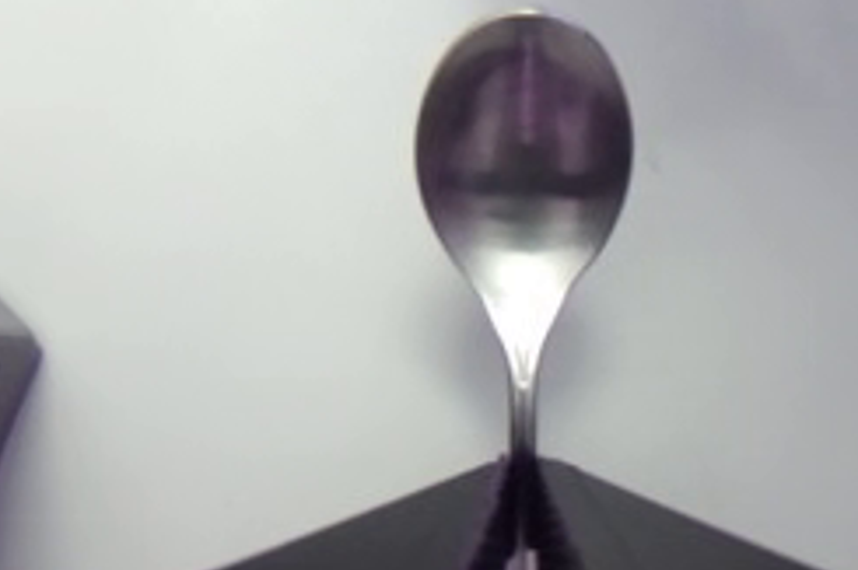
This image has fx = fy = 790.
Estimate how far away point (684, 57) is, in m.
0.145
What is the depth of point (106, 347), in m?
0.134
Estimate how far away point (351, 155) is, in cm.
13.9
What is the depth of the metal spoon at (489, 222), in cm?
10.8
